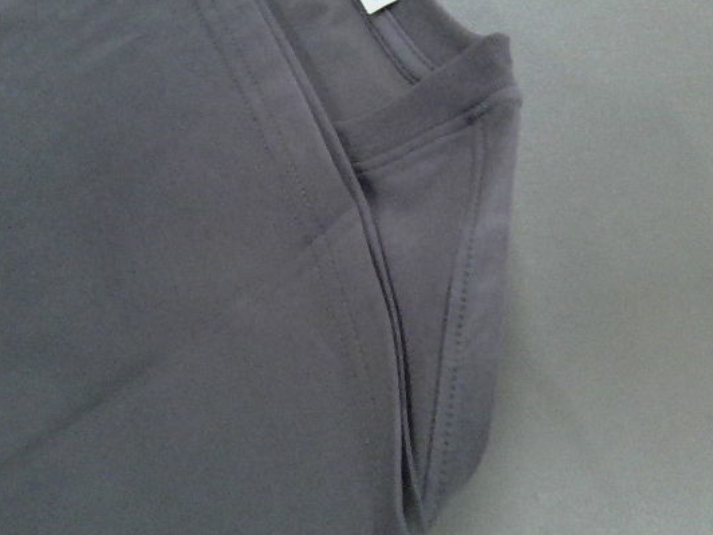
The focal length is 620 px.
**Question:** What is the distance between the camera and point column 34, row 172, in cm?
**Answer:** 23.8 cm

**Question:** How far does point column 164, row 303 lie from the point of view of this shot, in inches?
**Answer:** 9.1 in

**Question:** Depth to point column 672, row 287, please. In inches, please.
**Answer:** 8.6 in

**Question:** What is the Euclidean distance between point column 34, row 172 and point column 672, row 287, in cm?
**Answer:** 24.0 cm

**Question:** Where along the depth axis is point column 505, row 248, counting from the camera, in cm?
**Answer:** 21.5 cm

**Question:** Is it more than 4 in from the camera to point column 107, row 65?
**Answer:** yes

